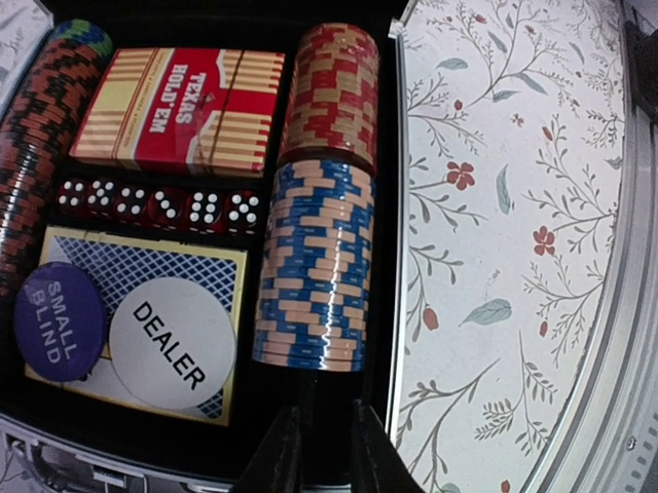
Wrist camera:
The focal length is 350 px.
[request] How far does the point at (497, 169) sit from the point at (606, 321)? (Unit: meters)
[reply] about 0.120 m
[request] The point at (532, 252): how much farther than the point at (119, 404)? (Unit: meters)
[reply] about 0.067 m
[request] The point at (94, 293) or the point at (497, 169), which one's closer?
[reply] the point at (94, 293)
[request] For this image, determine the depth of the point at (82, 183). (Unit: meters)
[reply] about 0.126 m
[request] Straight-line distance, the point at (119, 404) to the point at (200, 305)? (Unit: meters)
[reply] about 0.050 m
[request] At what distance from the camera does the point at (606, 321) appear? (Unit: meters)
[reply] about 0.166 m
